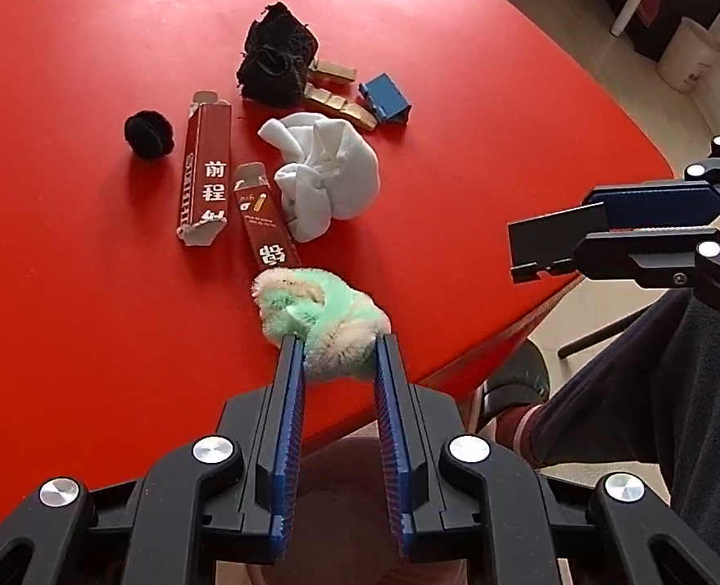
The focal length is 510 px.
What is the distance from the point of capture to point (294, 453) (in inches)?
3.56

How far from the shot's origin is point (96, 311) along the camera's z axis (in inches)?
7.56

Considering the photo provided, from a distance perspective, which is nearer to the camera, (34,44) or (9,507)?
(9,507)

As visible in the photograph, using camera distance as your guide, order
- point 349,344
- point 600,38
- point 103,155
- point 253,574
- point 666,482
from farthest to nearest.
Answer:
point 600,38, point 253,574, point 666,482, point 103,155, point 349,344

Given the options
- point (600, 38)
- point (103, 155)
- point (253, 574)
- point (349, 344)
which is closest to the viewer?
point (349, 344)

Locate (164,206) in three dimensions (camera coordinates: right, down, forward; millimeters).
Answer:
(-93, -39, 224)

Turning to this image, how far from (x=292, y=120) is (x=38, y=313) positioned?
0.495 feet

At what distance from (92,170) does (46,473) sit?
0.15 m

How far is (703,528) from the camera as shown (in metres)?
0.25

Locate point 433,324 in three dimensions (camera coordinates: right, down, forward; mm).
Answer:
(33, 15, 227)

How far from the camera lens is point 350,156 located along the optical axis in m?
0.20

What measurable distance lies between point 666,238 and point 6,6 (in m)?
0.44

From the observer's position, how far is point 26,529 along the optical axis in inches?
2.30

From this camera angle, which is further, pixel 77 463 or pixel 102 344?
pixel 102 344

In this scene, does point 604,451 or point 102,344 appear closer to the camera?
point 102,344

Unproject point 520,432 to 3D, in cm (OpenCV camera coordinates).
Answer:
(19.2, 17.1, 57.2)

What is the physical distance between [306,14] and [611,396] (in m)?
0.39

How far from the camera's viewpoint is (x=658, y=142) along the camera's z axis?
1.23 m

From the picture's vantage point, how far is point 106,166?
227mm

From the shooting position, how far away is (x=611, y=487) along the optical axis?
71 millimetres

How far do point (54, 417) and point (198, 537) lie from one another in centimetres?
14.1

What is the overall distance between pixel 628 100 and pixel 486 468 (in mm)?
1581

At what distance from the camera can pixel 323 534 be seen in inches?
22.67
